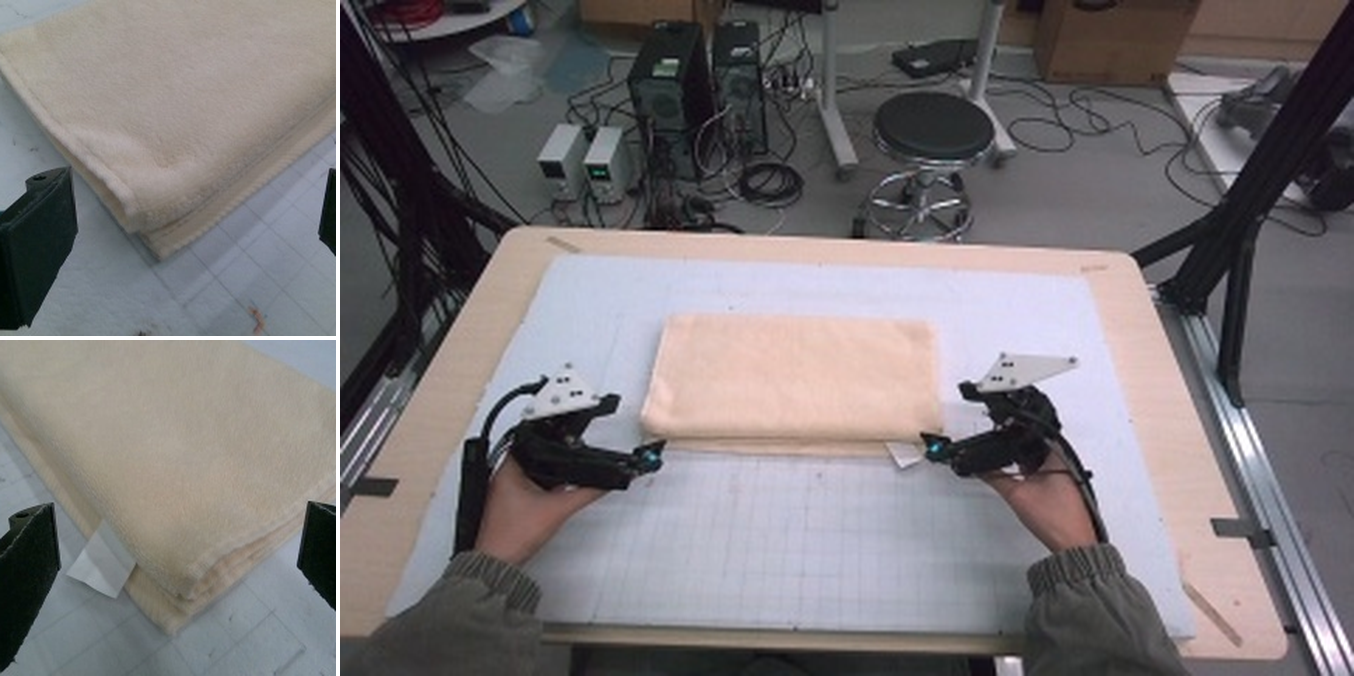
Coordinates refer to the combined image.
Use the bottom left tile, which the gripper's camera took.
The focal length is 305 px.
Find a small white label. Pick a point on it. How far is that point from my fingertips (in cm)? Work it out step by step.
Where the fingertips would meet: at (170, 531), depth ≈ 11.2 cm
Small white label: at (101, 566), depth ≈ 15.2 cm
Ahead = object depth - fingertip depth = 15.2 - 11.2 = 4.0 cm
Right of the fingertips ≈ -3.1 cm
Down from the fingertips ≈ 2.0 cm
Straight-line distance = sqrt(ahead^2 + right^2 + down^2) = sqrt(4.0^2 + (-3.1)^2 + 2.0^2) = 5.4 cm
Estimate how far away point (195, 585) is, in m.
0.127
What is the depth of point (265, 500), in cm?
15.6
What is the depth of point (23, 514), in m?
0.091
